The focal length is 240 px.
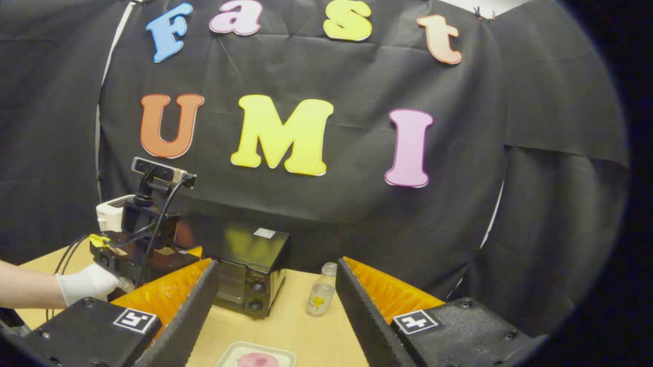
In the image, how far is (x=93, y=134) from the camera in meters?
0.711

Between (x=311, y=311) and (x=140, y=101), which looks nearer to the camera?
(x=311, y=311)

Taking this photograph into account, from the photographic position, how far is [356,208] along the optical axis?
2.680 feet

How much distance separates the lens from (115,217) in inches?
21.16

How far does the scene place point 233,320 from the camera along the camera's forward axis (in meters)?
0.454

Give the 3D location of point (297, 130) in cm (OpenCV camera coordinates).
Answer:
(-9.7, -20.7, 78.7)

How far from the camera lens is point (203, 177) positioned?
31.67 inches

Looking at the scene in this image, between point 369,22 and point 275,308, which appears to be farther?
point 369,22

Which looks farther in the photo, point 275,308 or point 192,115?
point 192,115

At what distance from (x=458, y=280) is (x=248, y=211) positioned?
39.69 inches

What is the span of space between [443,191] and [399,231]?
0.787ft

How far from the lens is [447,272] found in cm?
87.8

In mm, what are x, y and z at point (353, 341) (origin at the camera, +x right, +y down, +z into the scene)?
(94, 436, 453)

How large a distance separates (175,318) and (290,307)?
0.586 m

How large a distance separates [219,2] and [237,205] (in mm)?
1057

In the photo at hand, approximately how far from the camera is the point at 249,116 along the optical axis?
77.7 centimetres

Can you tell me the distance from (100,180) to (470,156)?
173.0 centimetres

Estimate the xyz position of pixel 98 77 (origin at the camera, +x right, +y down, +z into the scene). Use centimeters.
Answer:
(-105.6, -58.7, 60.7)

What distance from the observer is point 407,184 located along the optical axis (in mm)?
819

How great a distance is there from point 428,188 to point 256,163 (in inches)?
25.11

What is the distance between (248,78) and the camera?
0.757 m
